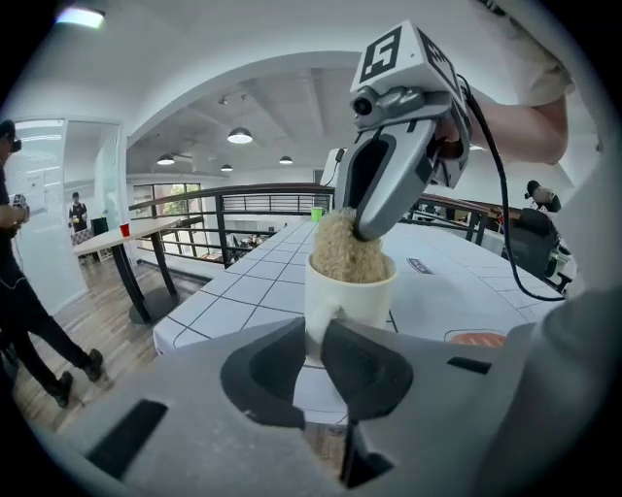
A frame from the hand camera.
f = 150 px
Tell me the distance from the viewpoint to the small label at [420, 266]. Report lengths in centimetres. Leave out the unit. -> 32
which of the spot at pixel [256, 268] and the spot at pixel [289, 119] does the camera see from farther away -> spot at pixel [289, 119]
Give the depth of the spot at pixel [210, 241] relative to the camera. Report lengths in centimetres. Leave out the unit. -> 630
